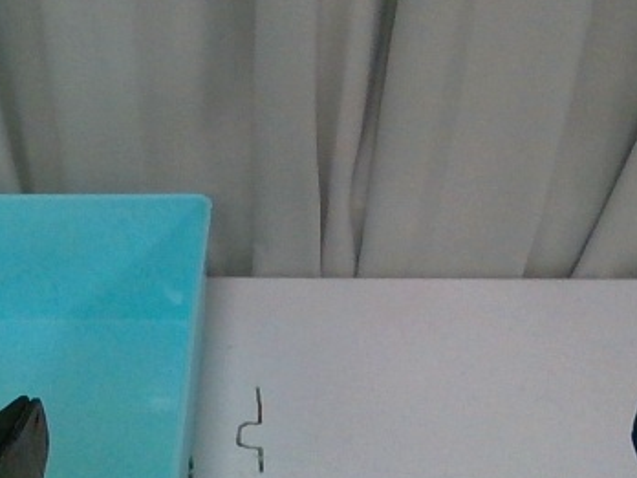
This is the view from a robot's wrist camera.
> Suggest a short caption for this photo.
Turquoise bin on a pale table
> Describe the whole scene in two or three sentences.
A pale, whitish table fills the lower part of the view, with a bright turquoise container on the left and a thin, dark bent piece lying beside it. Grey curtains hang in folds behind the table. Small dark parts, likely the gripper's, poke in at the lower left and right edges.
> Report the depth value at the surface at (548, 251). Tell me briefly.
Around 56.6 centimetres.
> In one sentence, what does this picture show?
It shows a turquoise open container and a thin bent dark piece on a whitish table in front of grey curtains.
